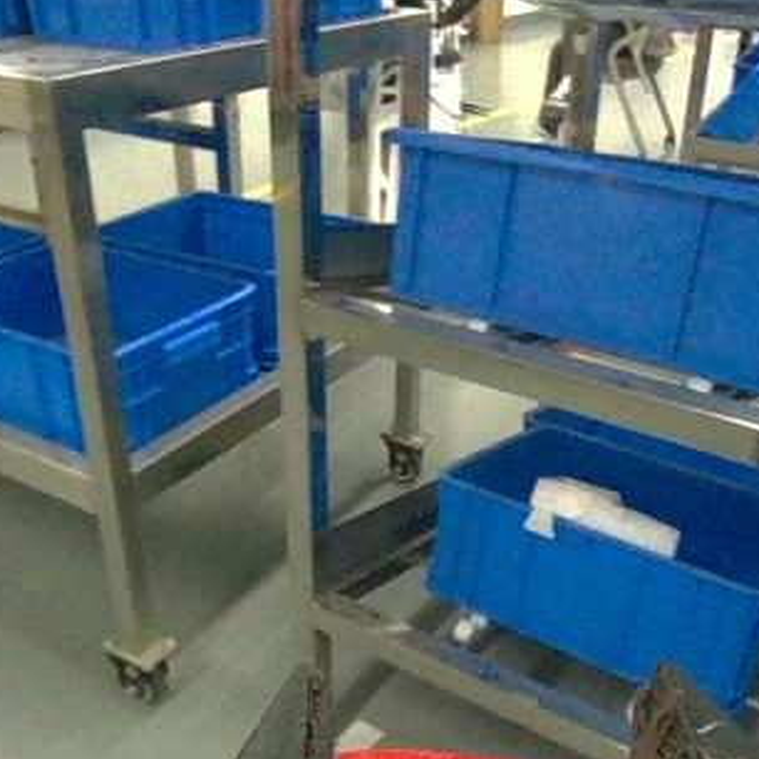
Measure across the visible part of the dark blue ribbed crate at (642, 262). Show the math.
True size ≈ 17.3 cm
Opposite edges: (628, 353), (658, 164)
Size in the image = √((658 − 628)² + (353 − 164)²) = 191 px
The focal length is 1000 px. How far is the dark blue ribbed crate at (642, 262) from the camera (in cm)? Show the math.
Distance = focal length × true size / size in the image = 1000 × 17.3 / 191 = 90.6 cm
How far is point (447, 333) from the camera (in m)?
1.010
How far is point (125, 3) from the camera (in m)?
1.313
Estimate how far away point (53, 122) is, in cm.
106.4
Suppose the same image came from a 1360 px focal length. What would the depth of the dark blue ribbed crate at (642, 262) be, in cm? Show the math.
Distance = focal length × true size / size in the image = 1360 × 17.3 / 191 = 123.2 cm
